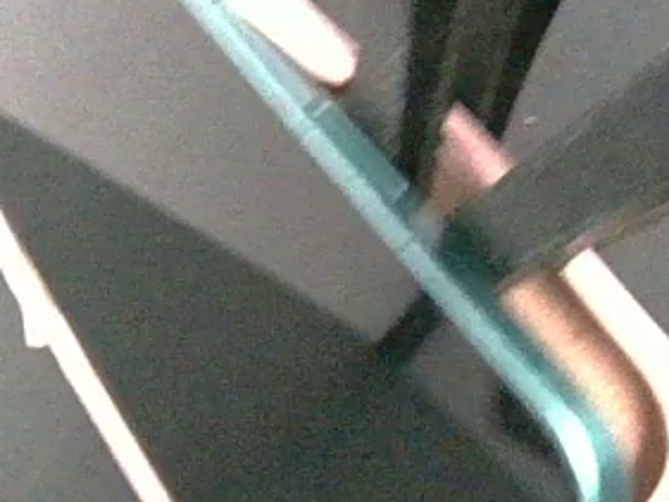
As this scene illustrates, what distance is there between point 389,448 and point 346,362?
0.040ft

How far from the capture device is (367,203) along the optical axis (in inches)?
4.44

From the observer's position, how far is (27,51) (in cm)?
16.9

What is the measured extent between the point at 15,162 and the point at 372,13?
9.7 cm

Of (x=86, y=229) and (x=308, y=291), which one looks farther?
(x=86, y=229)

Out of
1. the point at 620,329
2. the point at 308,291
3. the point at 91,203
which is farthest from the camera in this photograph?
the point at 91,203

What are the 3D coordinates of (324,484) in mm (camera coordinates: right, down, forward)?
(-1, 32, 126)

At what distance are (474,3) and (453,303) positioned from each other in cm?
3.5

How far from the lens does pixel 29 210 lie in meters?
0.177

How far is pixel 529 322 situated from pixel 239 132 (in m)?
0.049

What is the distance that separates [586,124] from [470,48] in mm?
31

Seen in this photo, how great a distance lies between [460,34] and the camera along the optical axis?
110 millimetres

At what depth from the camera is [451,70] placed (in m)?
0.112

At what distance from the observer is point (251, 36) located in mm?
126

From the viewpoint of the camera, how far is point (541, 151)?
94 millimetres

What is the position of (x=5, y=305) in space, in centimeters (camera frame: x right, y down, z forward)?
(-8.0, 1.3, 22.4)

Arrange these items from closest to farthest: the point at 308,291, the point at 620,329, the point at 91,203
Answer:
the point at 620,329, the point at 308,291, the point at 91,203

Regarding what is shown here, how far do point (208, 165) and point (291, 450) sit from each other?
43mm

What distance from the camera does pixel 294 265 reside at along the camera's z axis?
125mm

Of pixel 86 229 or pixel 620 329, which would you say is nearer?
pixel 620 329

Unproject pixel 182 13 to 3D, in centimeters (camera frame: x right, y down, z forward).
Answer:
(-2.2, -3.4, 13.6)

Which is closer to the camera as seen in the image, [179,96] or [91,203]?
[179,96]

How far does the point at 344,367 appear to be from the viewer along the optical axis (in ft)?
0.395
